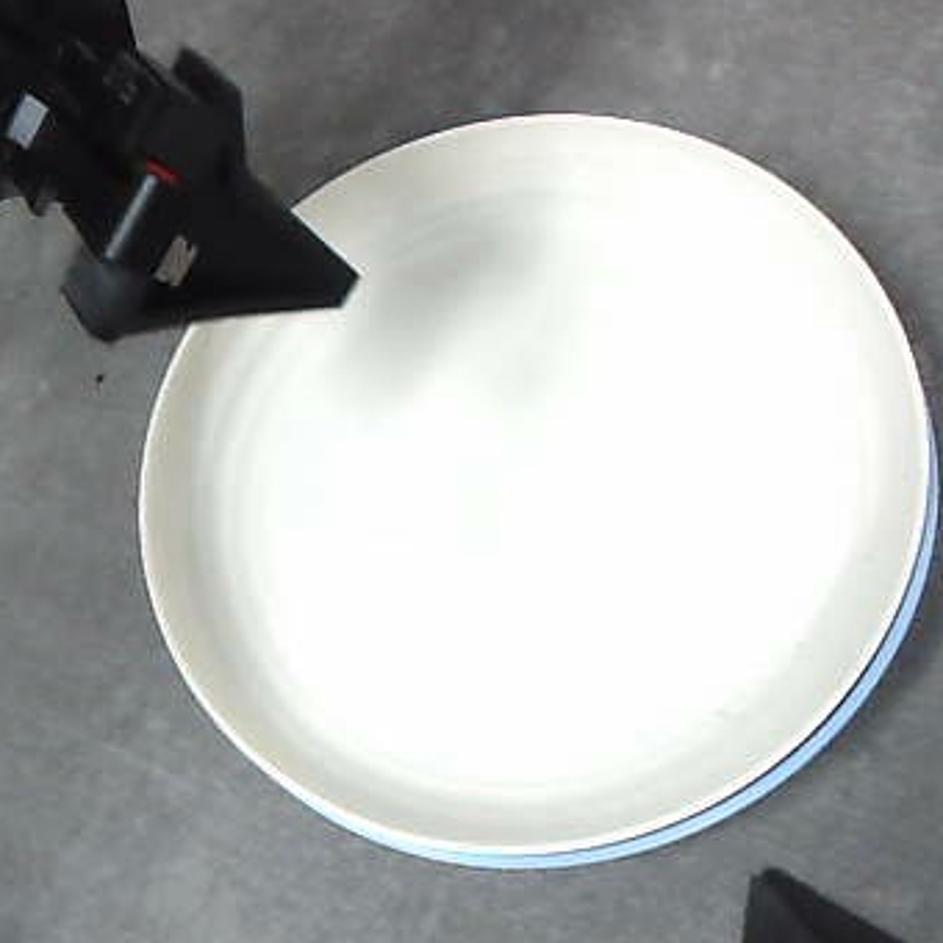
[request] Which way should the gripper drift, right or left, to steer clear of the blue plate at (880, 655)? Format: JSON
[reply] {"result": "left"}
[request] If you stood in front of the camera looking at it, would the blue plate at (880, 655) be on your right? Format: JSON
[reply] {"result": "no"}
